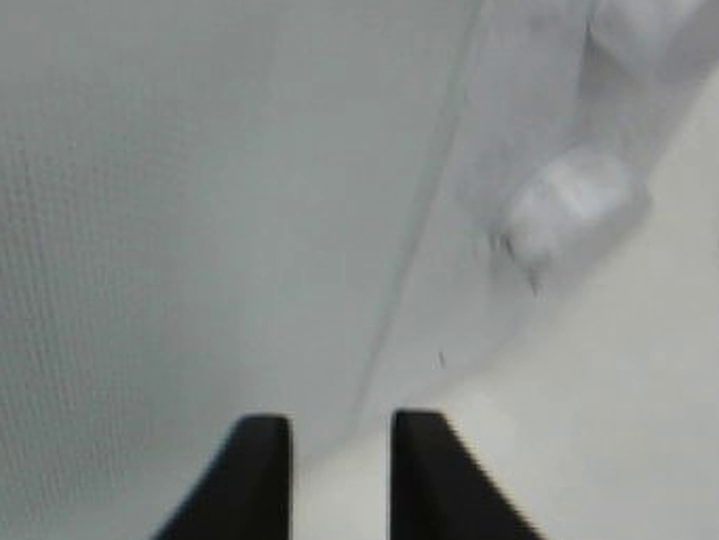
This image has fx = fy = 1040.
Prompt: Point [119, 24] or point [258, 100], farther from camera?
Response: point [258, 100]

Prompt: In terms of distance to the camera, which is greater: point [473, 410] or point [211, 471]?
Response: point [473, 410]

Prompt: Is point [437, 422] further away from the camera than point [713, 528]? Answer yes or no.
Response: no

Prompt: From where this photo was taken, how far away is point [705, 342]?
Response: roughly 36.5 cm

